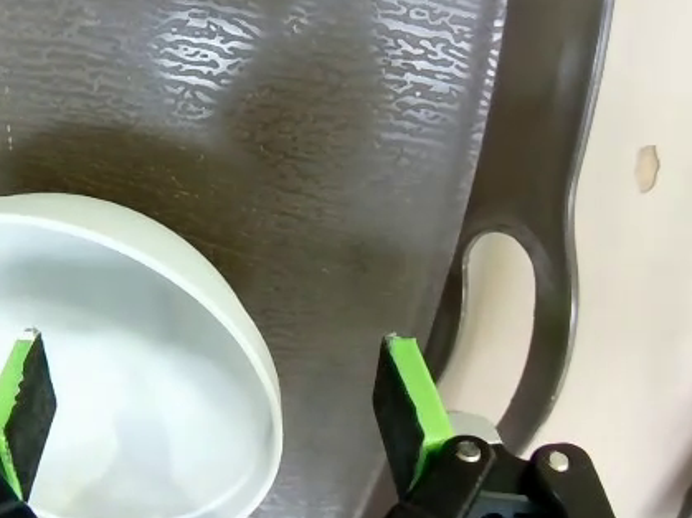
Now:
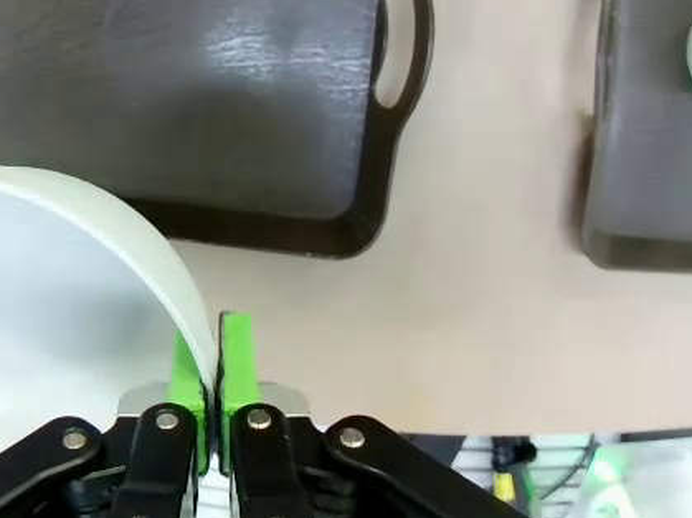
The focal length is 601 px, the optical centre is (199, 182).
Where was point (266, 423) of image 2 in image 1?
on the gripper
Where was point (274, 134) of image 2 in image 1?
hidden
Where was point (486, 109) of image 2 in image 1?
[591, 415]
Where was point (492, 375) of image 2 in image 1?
out of view
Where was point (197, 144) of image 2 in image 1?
hidden
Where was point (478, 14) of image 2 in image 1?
[628, 272]
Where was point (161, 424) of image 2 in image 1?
on the gripper
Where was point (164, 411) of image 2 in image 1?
on the gripper
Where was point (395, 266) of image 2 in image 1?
out of view
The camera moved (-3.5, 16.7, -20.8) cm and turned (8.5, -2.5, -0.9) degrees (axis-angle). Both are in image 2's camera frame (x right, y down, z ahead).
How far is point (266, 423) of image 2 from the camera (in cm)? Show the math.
Same point in image 1: it moves with the camera, so can't triangulate
Depth by eye ~ 10.4 cm
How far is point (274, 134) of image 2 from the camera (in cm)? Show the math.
Same point in image 1: hidden, so can't triangulate
Depth by eye ~ 39.8 cm
